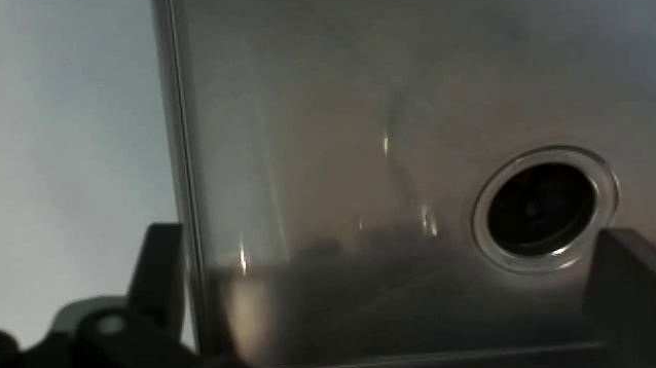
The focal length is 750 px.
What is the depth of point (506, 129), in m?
0.576
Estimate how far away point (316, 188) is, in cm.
59.1
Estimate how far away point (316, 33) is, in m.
0.534
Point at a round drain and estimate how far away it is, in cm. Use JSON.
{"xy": [545, 206], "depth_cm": 62.0}
